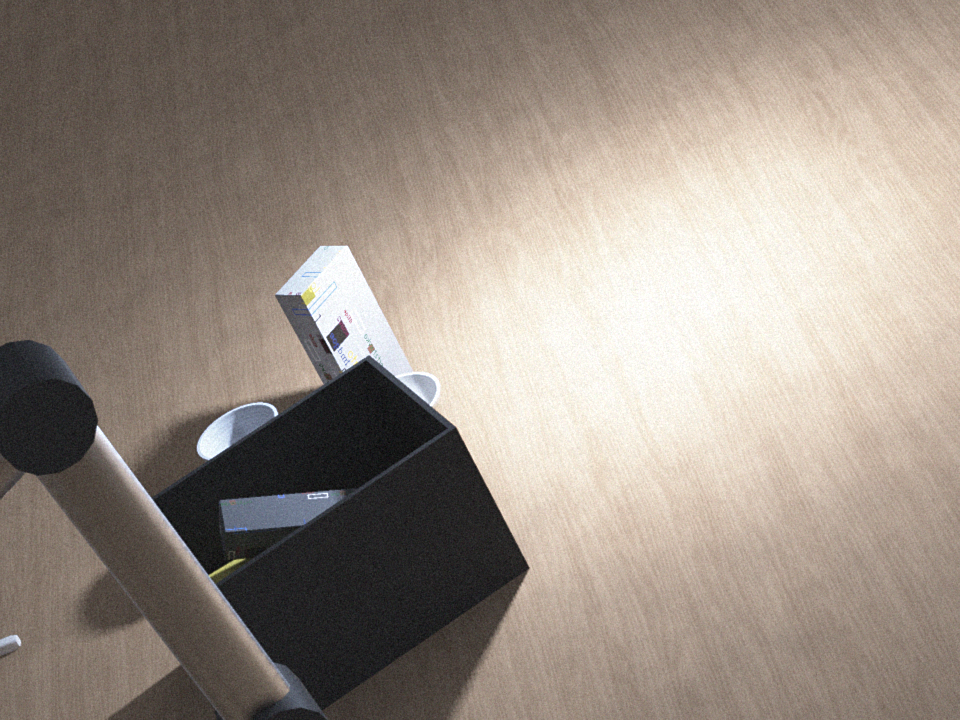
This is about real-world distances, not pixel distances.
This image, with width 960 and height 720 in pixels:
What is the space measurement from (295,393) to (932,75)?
774 mm

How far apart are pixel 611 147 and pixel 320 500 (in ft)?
2.481

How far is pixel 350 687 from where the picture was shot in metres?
2.357

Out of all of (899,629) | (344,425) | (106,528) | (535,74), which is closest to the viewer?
(106,528)

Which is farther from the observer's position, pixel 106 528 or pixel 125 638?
pixel 125 638

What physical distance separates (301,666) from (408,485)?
18.9 centimetres

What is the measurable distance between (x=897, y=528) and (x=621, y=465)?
335 mm

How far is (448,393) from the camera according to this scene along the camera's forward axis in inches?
106.63

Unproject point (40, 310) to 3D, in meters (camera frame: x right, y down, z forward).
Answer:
(-0.553, -0.062, 3.277)

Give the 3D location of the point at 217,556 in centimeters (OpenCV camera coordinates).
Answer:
(-25.0, 18.7, 247.8)

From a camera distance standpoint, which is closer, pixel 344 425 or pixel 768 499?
pixel 768 499

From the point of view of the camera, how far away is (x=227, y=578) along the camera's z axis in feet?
7.441

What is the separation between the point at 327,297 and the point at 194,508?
320mm

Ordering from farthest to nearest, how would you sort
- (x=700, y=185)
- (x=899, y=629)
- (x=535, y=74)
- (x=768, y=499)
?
(x=535, y=74) > (x=700, y=185) > (x=768, y=499) > (x=899, y=629)

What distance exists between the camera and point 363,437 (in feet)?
8.217

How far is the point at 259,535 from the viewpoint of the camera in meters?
2.388

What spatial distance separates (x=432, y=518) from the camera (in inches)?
91.96

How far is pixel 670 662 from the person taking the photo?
7.234ft

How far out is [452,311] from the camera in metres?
2.845

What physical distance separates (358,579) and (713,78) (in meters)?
0.963

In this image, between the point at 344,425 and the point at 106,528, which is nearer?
the point at 106,528

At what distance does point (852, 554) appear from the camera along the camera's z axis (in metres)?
2.222

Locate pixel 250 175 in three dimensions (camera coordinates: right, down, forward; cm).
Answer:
(-29.5, -23.7, 334.6)
